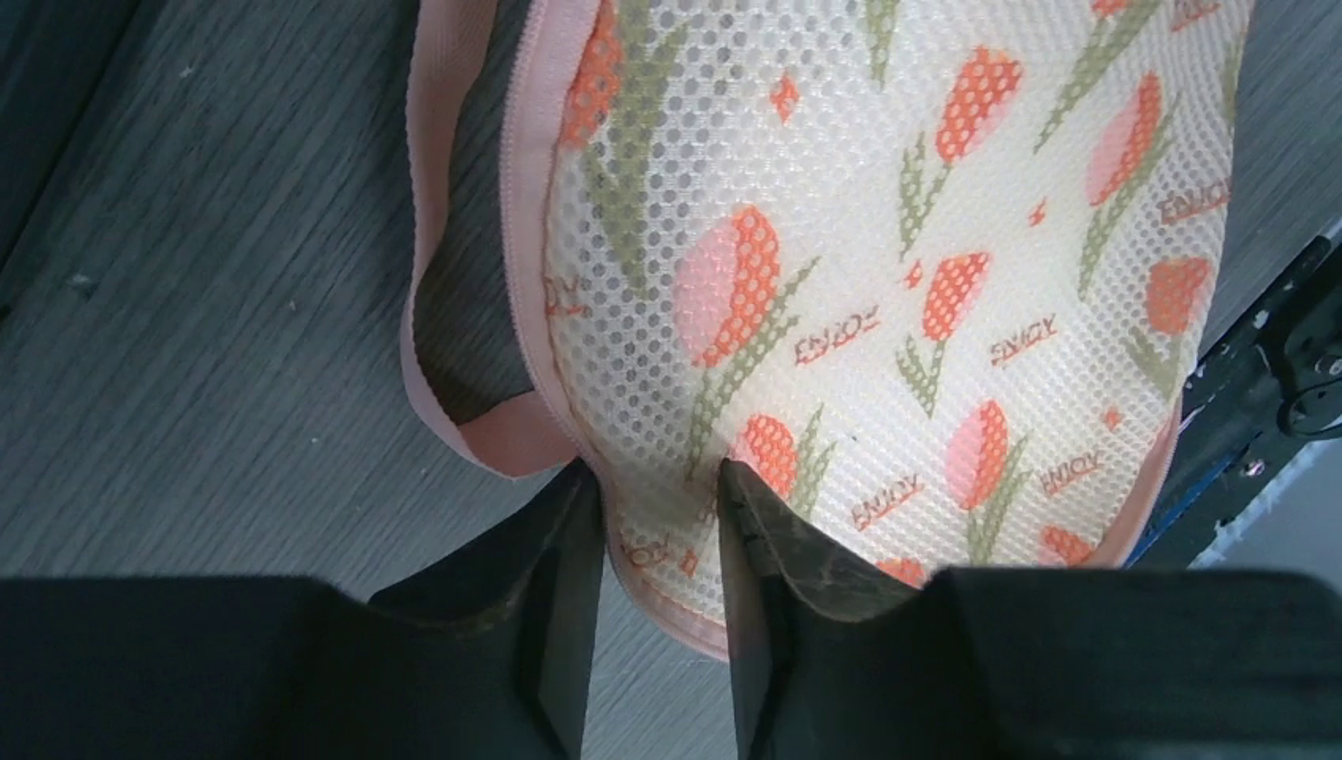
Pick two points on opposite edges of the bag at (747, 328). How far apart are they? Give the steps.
Actual size ≈ 20.7 cm
Edges: (405, 328), (1201, 328)
Apparent size = 1201 − 405 = 796 px
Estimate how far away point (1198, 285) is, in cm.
17.9
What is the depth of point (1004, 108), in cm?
13.2
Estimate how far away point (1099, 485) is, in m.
0.19
